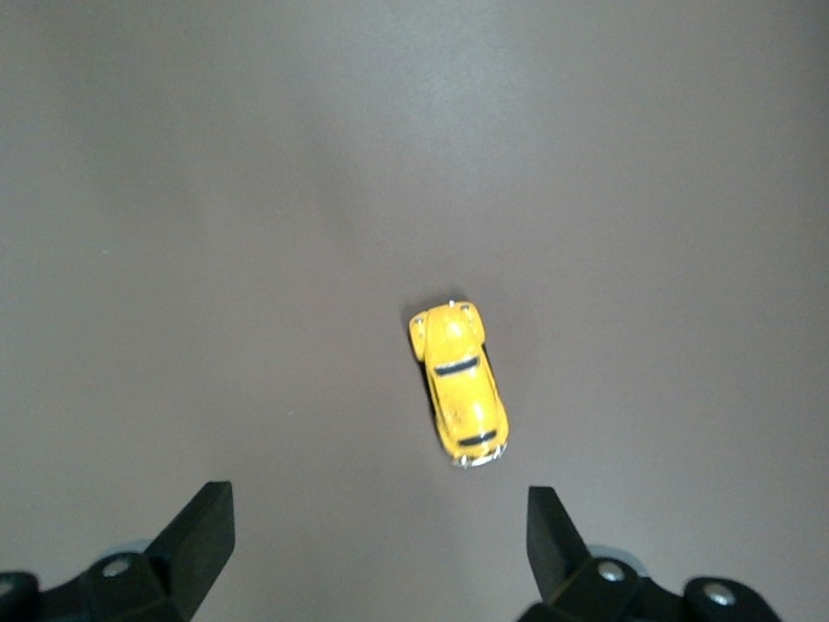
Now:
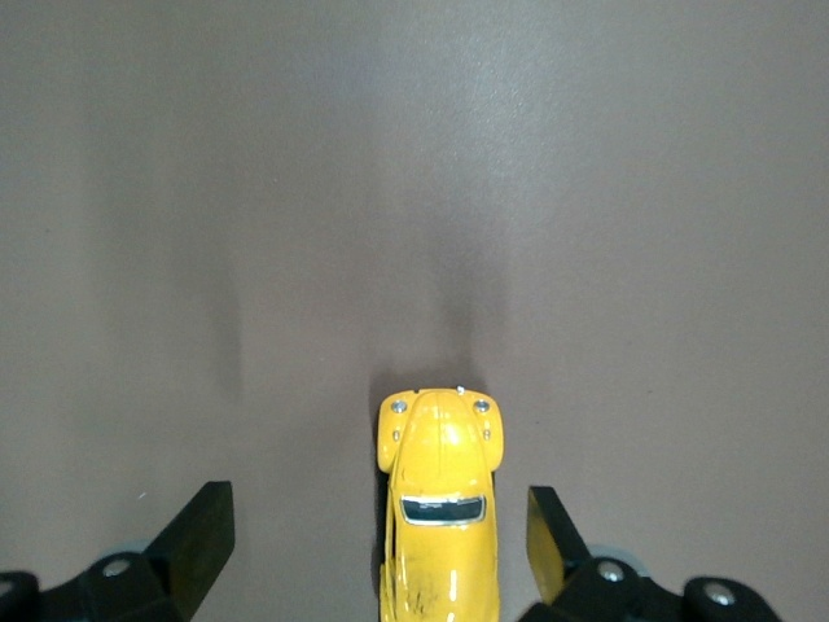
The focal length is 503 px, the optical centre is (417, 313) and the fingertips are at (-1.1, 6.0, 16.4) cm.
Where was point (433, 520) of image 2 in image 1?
[453, 372]
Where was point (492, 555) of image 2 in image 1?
[491, 384]
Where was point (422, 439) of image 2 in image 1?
[436, 334]
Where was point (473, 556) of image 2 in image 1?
[479, 385]
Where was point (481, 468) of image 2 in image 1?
[473, 341]
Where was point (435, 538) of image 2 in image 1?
[456, 381]
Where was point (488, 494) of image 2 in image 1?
[480, 353]
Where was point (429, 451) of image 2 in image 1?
[441, 339]
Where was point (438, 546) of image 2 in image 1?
[459, 385]
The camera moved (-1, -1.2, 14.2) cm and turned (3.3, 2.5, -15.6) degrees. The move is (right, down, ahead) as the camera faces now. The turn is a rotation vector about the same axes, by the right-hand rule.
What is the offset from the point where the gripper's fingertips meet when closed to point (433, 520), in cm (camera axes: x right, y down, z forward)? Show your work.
In image 1: (453, 372)
Lens distortion: small
Corrected for the turn = (453, 372) rotated by (-3.3, -2.5, 15.6) degrees = (410, 406)
Shift in y = 406 - 520 = -114 px
Pixels from centre = 406 - 313 = 93 px
Depth = (focal length * move down - pixels from centre * move ahead) / shift = (503 * (-1.2) - 93 * 14.2) / (-114) = (-603.6 - 1320.6) / (-114) = -1924.2 / (-114) = 16.9 cm
Right of the camera = (x - centre x) * depth / focal length = (433 - 417) * 16.9 / 503 = 0.5 cm
Down from the camera = (y - centre y) * depth / focal length = (520 - 313) * 16.9 / 503 = 7.0 cm
From the fingertips = (right, down, depth) - fingertips = (0.5, 7.0, 16.9) - (-1.1, 6.0, 16.4) = (1.6, 1.0, 0.5) cm
Between the fingers? maybe
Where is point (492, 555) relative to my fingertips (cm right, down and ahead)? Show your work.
In image 1: (491, 384)
Lens distortion: small
Corrected for the turn = (491, 384) rotated by (-3.3, -2.5, 15.6) degrees = (444, 428)
Shift in y = 428 - 555 = -127 px
Pixels from centre = 428 - 313 = 115 px
Depth = (focal length * move down - pixels from centre * move ahead) / shift = (503 * (-1.2) - 115 * 14.2) / (-127) = (-603.6 - 1633) / (-127) = -2236.6 / (-127) = 17.6 cm
Right of the camera = (x - centre x) * depth / focal length = (492 - 417) * 17.6 / 503 = 2.6 cm
Down from the camera = (y - centre y) * depth / focal length = (555 - 313) * 17.6 / 503 = 8.5 cm
From the fingertips = (right, down, depth) - fingertips = (2.6, 8.5, 17.6) - (-1.1, 6.0, 16.4) = (3.7, 2.5, 1.2) cm
Between the fingers? no
